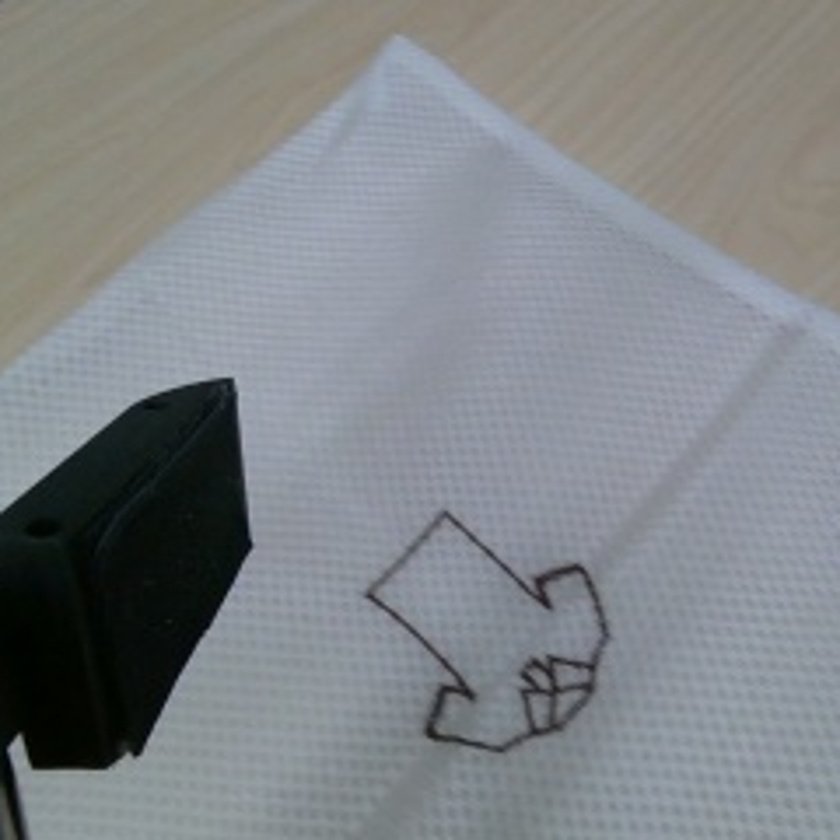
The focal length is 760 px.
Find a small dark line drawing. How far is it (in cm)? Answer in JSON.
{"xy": [498, 638], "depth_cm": 21.4}
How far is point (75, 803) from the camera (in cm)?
20.0
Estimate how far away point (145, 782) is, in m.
0.20
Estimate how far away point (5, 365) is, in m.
0.26
